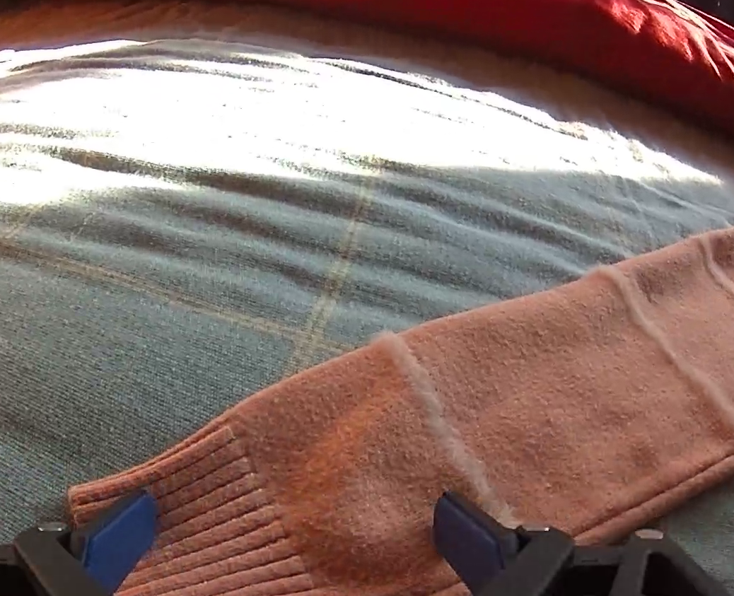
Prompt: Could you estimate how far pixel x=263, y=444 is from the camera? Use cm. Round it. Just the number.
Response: 15

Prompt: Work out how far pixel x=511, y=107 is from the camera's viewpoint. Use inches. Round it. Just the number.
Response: 16

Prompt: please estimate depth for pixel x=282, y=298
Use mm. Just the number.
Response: 208

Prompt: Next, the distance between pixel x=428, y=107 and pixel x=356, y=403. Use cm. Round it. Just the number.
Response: 26

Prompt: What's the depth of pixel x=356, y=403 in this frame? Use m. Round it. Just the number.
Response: 0.17

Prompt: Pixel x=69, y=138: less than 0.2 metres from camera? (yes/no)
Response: no

